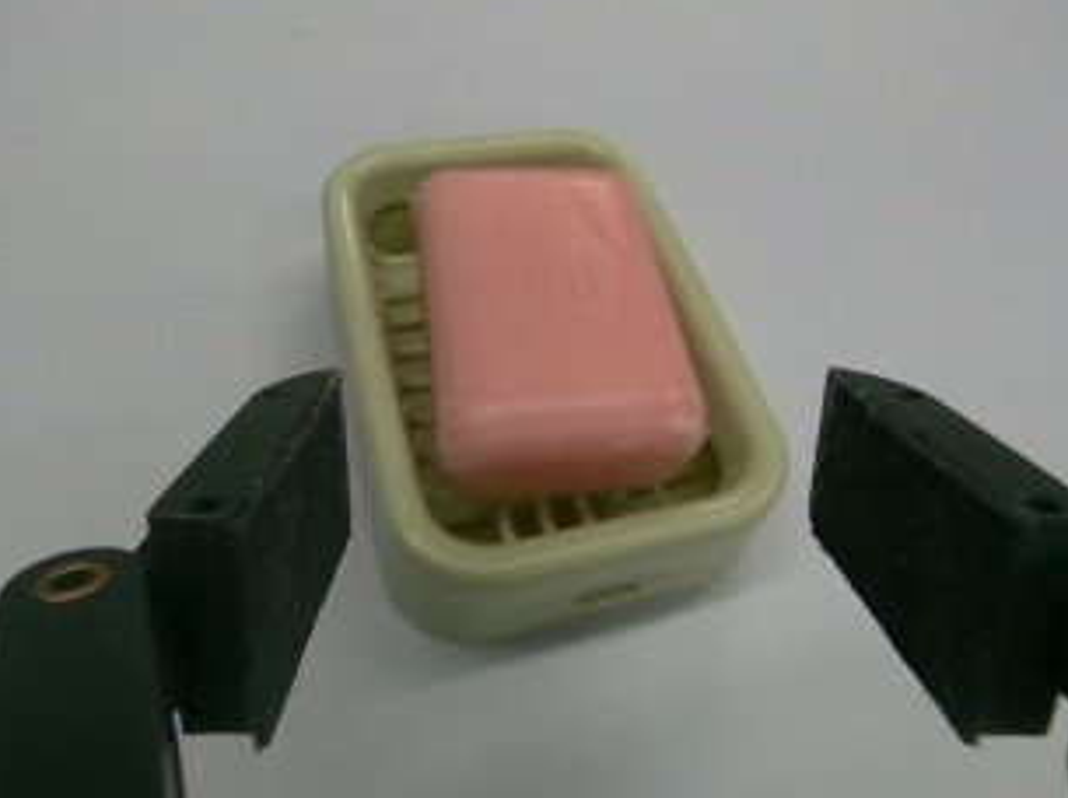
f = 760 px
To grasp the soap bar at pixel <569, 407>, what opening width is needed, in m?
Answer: Around 0.052 m
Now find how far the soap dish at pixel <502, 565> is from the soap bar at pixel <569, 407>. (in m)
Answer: Around 0.032 m
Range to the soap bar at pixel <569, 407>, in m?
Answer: Around 0.148 m
